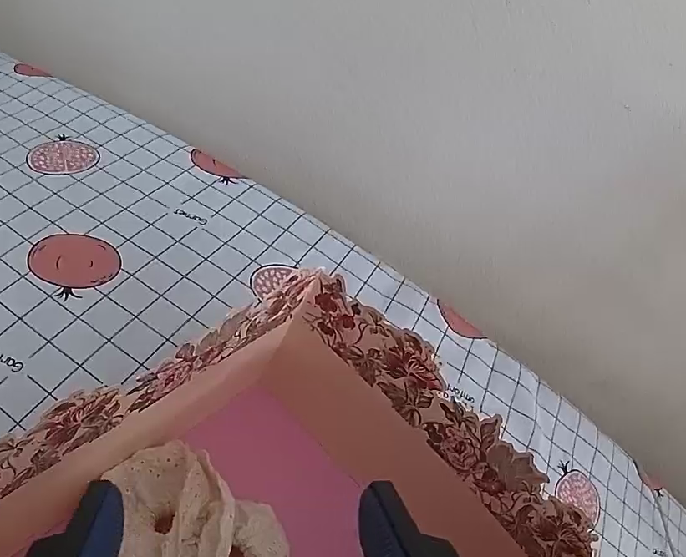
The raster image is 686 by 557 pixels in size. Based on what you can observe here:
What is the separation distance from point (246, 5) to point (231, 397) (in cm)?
36.2

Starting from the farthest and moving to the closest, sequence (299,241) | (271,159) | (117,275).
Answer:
1. (271,159)
2. (299,241)
3. (117,275)

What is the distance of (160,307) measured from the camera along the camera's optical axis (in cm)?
34.2

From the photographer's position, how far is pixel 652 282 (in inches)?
17.21

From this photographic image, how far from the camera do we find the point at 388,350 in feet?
0.859

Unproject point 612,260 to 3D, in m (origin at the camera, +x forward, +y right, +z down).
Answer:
(0.445, 0.259, -0.026)

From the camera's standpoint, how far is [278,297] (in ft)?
0.805

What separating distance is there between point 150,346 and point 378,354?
0.500ft

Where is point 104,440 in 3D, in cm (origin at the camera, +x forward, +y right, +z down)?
(19.9, -10.3, 7.0)

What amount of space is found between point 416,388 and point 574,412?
0.290 metres

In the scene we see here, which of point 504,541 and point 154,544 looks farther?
point 504,541

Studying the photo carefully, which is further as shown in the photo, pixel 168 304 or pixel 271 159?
pixel 271 159

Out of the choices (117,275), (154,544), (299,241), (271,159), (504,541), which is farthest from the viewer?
(271,159)

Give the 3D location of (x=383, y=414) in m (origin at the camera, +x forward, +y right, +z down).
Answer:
(0.279, 0.024, 0.074)

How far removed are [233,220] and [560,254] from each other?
304 millimetres

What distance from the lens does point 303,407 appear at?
0.310m

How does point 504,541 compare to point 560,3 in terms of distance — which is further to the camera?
point 560,3

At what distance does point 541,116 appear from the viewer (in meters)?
0.410

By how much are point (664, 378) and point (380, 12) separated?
45.4 cm

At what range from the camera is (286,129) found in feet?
1.635

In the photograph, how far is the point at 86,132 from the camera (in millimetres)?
447

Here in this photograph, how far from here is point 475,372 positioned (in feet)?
1.432

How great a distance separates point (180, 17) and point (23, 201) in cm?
25.0
